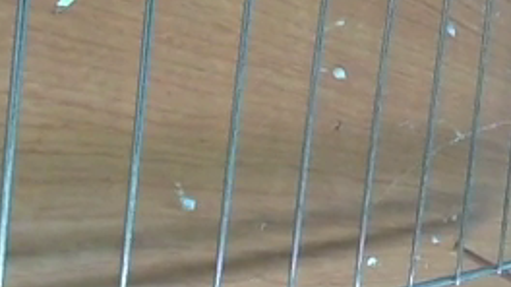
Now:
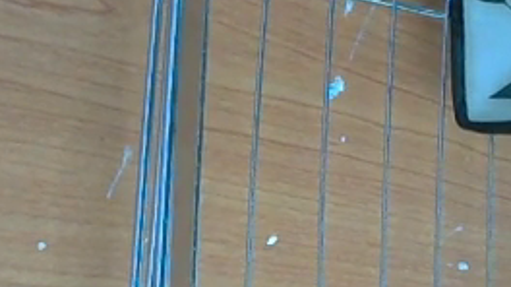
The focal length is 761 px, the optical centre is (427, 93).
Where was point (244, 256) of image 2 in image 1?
[14, 18]
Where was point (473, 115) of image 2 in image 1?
out of view
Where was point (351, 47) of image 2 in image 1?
out of view
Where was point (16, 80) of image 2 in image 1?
out of view
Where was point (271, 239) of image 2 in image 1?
out of view
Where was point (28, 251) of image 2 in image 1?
out of view
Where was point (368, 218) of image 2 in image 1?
out of view
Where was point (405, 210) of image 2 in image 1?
out of view
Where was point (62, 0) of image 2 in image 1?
out of view
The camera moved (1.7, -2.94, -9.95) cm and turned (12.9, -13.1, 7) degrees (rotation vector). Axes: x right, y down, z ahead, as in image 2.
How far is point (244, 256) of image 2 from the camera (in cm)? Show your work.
Match in image 1: (14, 18)
Lens distortion: small
With the camera's turn undone = (14, 18) rotated by (-12.9, 13.1, -7) degrees = (220, 226)
Disparity in y = 226 − 256 = -30 px
Pixels from centre = 226 − 93 = 133 px
Depth = (focal length × move down − pixels from centre × move ahead) ÷ disparity = (761 × (-2.94) − 133 × (-9.95)) ÷ (-30) = (-2237.34 − (-1323.35)) ÷ (-30) = -913.99 ÷ (-30) = 30.5 cm
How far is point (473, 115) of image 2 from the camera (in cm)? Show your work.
Match in image 1: out of view, so can't triangulate
Estimated depth ≈ 33.3 cm
